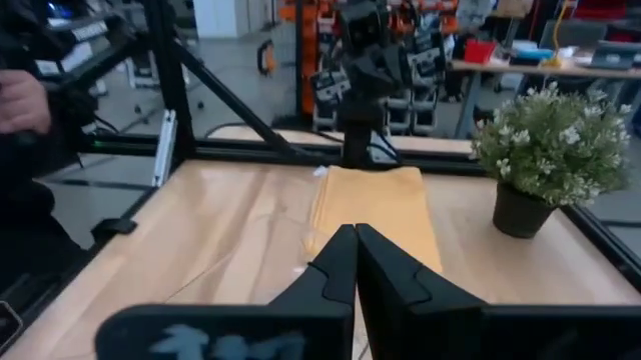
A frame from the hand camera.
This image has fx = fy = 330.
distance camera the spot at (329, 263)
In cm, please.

7 centimetres

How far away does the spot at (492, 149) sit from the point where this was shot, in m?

0.44 metres

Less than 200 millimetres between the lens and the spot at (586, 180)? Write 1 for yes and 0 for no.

0

